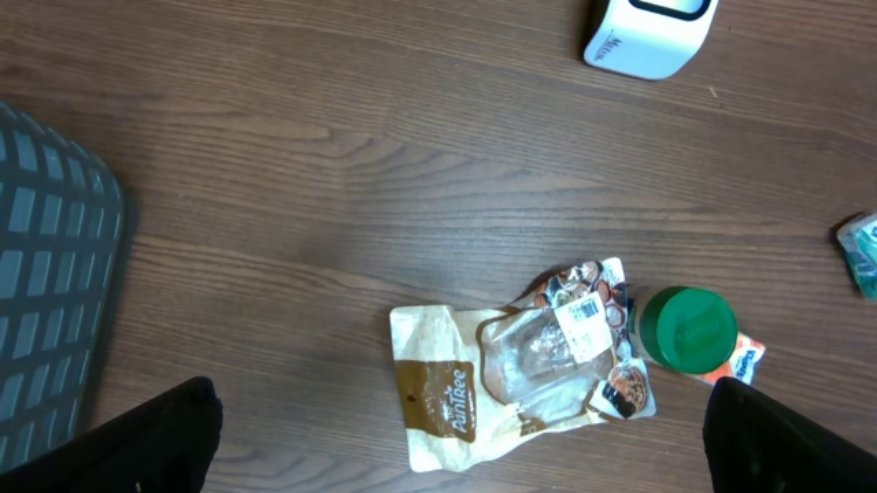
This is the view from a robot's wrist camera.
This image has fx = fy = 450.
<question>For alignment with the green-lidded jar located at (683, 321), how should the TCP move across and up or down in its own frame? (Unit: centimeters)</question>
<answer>18.3 centimeters to the right / 12.4 centimeters down</answer>
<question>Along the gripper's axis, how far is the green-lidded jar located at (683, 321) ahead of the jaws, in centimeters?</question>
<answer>20.5 centimeters</answer>
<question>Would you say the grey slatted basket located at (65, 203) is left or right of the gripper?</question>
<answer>left</answer>
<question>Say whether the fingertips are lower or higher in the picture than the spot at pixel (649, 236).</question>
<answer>lower</answer>
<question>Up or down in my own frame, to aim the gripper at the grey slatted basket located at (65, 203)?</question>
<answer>down</answer>
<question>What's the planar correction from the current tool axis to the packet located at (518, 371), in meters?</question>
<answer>0.067 meters to the right / 0.191 meters down</answer>
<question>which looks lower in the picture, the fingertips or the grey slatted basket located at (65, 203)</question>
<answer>the fingertips</answer>
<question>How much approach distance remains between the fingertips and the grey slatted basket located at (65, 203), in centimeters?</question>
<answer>18.5 centimeters</answer>
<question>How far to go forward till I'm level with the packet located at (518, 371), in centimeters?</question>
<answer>22.5 centimeters</answer>
